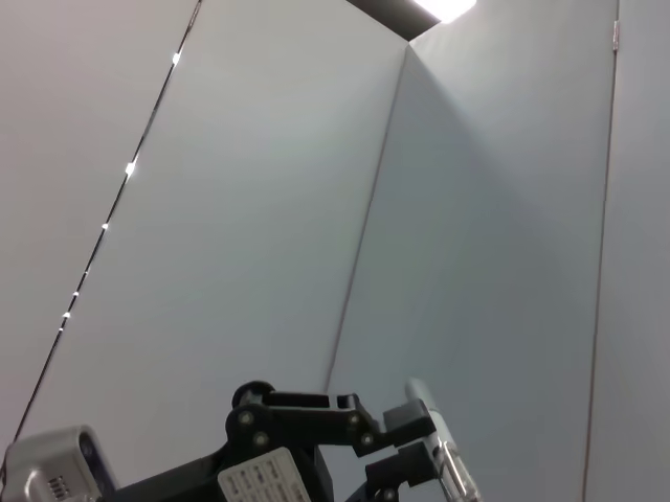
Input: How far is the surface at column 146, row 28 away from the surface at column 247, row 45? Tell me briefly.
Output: Looks like 0.152 m.
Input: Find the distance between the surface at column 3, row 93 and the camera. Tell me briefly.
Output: Maybe 0.722 m.
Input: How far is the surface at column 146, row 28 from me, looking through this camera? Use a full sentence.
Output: The camera is 0.834 m from the surface at column 146, row 28.
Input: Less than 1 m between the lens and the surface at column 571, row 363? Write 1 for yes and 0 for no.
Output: 1
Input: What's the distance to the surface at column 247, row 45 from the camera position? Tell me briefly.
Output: 0.929 m from the camera.
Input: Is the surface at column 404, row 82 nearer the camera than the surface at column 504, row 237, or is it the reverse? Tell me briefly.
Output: The surface at column 504, row 237 is closer.
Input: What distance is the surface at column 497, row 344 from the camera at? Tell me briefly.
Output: Approximately 0.688 m.
